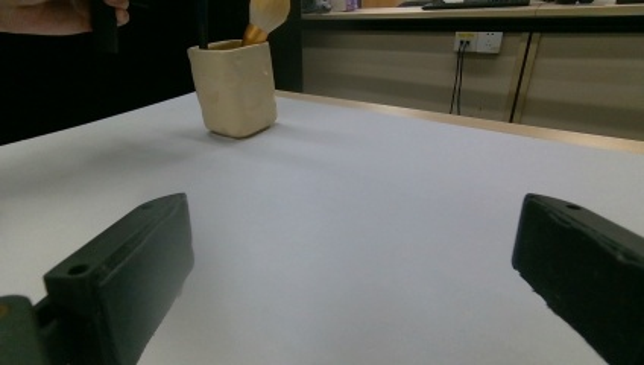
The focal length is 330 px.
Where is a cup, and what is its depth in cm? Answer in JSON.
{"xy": [233, 87], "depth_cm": 38.5}
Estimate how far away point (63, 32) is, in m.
0.343
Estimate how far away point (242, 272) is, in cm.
21.7
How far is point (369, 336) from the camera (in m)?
0.172
